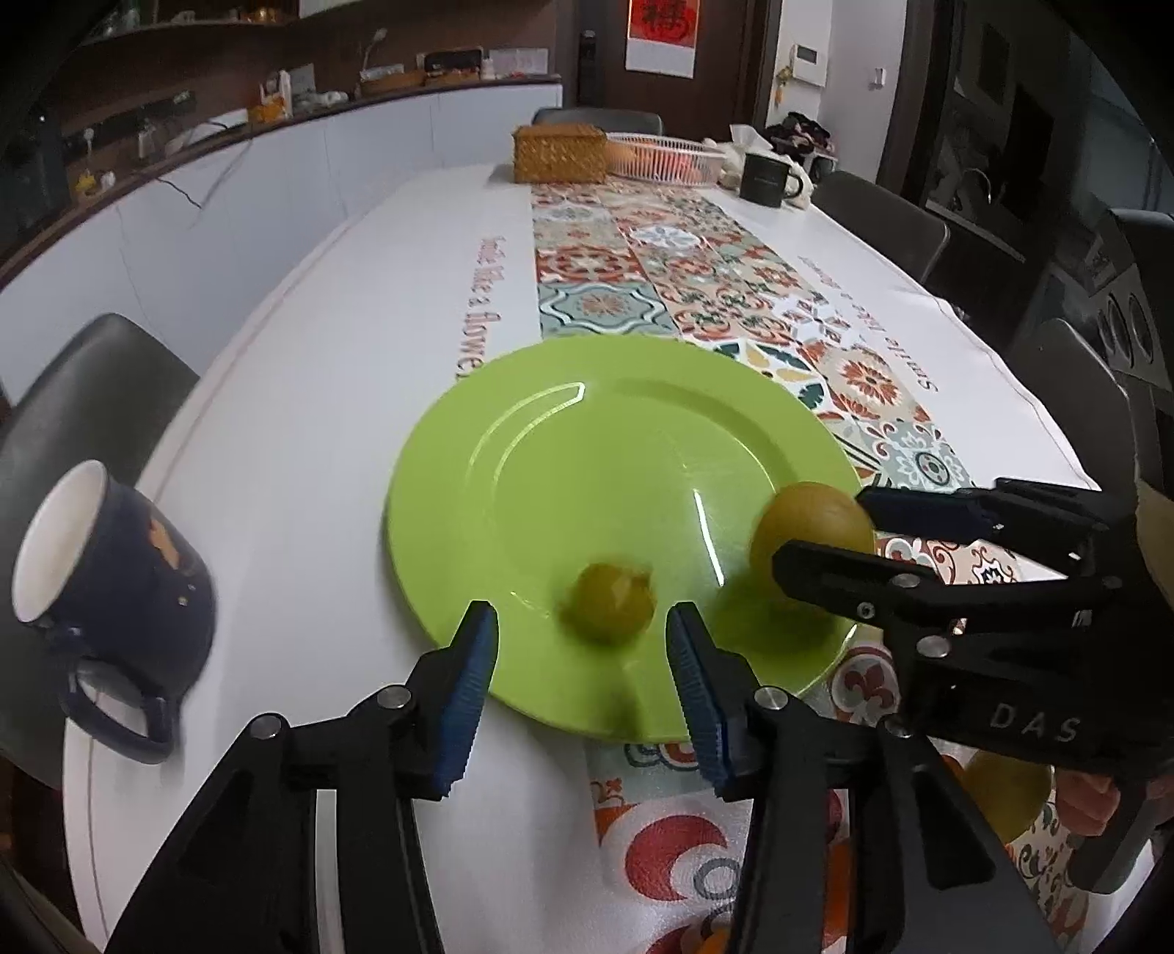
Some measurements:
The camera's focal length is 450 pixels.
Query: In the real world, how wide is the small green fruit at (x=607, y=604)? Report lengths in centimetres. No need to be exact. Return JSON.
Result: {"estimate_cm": 3}
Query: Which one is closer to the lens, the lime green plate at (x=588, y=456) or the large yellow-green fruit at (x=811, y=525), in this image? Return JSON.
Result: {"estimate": "large yellow-green fruit"}
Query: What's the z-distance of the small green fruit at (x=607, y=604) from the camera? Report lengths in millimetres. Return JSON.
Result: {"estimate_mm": 147}
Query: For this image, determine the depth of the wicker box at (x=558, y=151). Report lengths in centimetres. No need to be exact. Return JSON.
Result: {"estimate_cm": 58}
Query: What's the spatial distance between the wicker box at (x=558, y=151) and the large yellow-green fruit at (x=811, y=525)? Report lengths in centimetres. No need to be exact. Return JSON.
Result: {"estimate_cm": 74}
